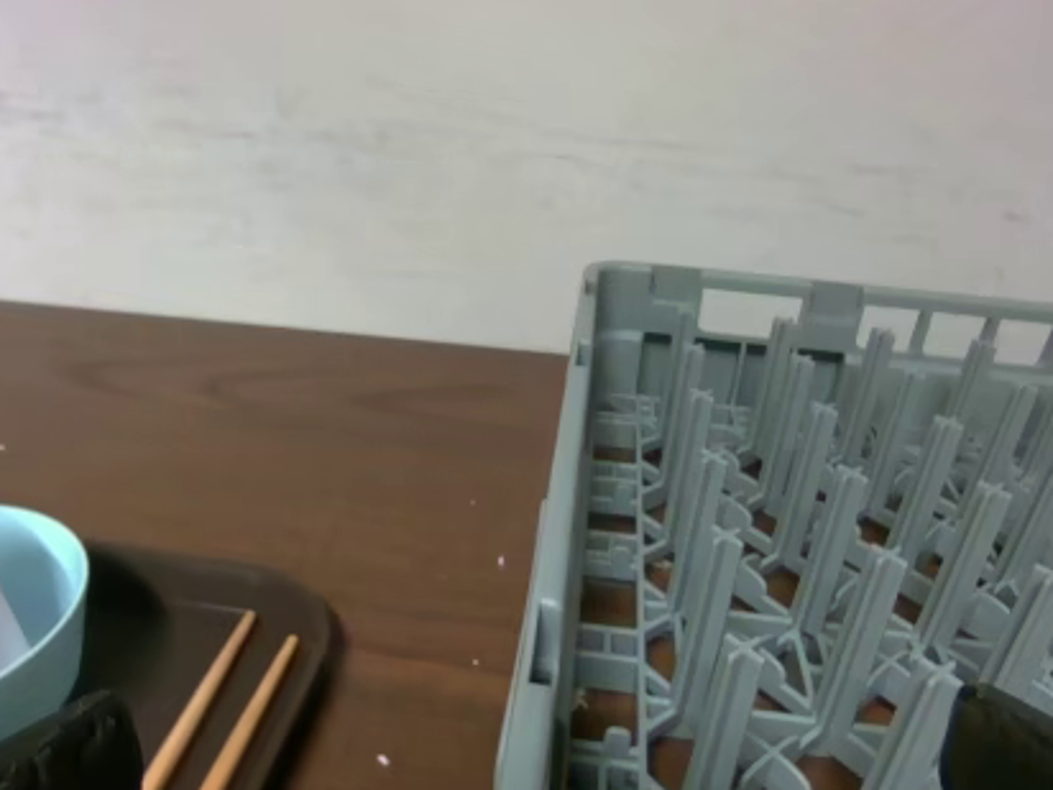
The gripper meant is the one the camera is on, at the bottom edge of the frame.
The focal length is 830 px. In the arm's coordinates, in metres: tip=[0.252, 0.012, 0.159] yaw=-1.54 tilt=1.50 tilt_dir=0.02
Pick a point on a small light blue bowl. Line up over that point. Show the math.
Small light blue bowl: at (31, 548)
Spot straight below the gripper: below the picture
Offset right in the picture ≈ -0.190 m
Offset up in the picture ≈ 0.203 m
Picture right, in the arm's axes = (cos(yaw), sin(yaw)) = (cos(-1.54), sin(-1.54)) = (0.031, -1.000)
Picture up, in the arm's axes = (-sin(yaw), cos(yaw)) = (1.000, 0.031)
Move = offset right × picture right + offset up × picture up = -0.190 × (0.031, -1.000) + 0.203 × (1.000, 0.031) = (0.197, 0.196) m
Goal = tip + move = (0.252, 0.012) + (0.197, 0.196) = (0.449, 0.208) m
Length of the move = √(0.197² + 0.196²) = 0.278 m
Lined up already (within 0.02 m)? 0.278 ≥ 0.02, so no
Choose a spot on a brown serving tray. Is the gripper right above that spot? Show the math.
Brown serving tray: at (167, 602)
Spot straight below the gripper: below the picture
Offset right in the picture ≈ -0.145 m
Offset up in the picture ≈ 0.214 m
Picture right, in the arm's axes = (cos(yaw), sin(yaw)) = (cos(-1.54), sin(-1.54)) = (0.031, -1.000)
Picture up, in the arm's axes = (-sin(yaw), cos(yaw)) = (1.000, 0.031)
Move = offset right × picture right + offset up × picture up = -0.145 × (0.031, -1.000) + 0.214 × (1.000, 0.031) = (0.210, 0.152) m
Goal = tip + move = (0.252, 0.012) + (0.210, 0.152) = (0.462, 0.164) m
Length of the move = √(0.210² + 0.152²) = 0.259 m
Lined up (within 0.02 m)? 0.259 ≥ 0.02, so no
